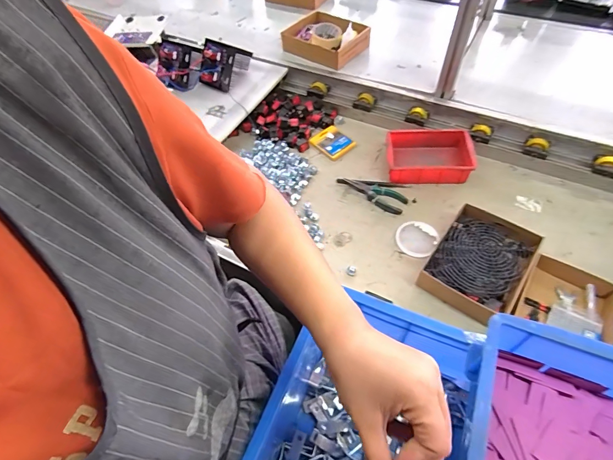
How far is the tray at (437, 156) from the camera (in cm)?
87.1
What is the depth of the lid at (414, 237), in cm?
77.1
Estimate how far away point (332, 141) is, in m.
0.942
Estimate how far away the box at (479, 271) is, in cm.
70.1
